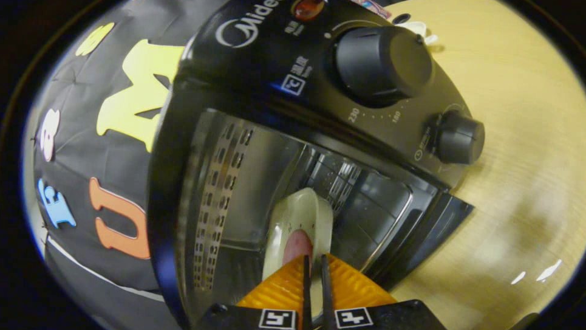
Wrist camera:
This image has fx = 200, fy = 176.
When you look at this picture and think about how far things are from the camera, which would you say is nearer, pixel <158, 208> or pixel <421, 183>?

pixel <158, 208>

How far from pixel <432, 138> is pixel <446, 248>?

11.2 cm

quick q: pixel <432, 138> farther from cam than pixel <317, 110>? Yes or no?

yes

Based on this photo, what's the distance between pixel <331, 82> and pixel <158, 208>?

9.0 cm

